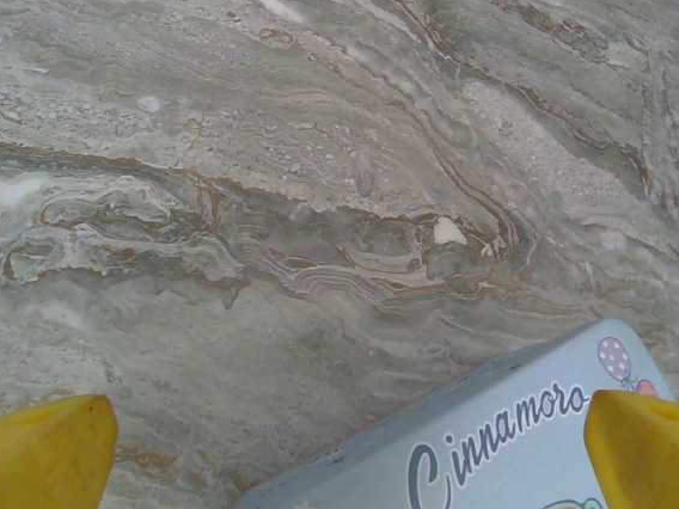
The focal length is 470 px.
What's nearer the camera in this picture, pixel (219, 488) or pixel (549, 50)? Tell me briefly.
Pixel (219, 488) is closer to the camera.
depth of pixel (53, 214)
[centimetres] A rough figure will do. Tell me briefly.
The depth is 20 cm.
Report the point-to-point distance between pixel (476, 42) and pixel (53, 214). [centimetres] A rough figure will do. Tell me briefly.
Close to 31 cm.
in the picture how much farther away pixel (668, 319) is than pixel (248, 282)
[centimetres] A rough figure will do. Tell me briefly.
Roughly 9 cm.
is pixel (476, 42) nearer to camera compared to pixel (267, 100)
No.
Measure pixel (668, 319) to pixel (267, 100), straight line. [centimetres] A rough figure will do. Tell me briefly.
I get 30 cm.
